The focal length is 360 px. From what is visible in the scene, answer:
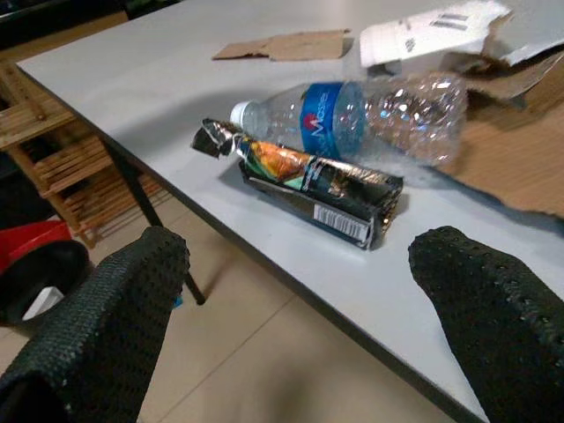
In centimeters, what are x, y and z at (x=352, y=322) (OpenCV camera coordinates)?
(3.2, 5.3, 15.8)

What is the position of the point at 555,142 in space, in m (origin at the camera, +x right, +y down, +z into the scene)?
(0.162, -0.037, 0.207)

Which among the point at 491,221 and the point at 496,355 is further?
the point at 491,221

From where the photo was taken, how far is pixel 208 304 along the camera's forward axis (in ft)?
3.248

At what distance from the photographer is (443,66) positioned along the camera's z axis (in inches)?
11.18

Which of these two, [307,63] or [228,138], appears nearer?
[228,138]

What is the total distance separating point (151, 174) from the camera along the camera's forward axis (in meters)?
0.290

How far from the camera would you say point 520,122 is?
0.224 meters

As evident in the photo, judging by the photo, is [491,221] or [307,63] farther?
[307,63]

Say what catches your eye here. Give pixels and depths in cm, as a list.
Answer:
- black snack wrapper (309, 181): 19.1 cm

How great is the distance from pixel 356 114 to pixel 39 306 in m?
0.974

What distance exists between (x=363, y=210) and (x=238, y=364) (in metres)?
0.795

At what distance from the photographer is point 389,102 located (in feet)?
0.650

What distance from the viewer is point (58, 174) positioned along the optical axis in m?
1.130

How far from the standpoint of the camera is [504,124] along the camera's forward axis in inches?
8.84

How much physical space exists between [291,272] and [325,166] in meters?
0.059

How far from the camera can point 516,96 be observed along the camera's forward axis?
0.213 m

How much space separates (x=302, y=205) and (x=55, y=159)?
120.2 centimetres
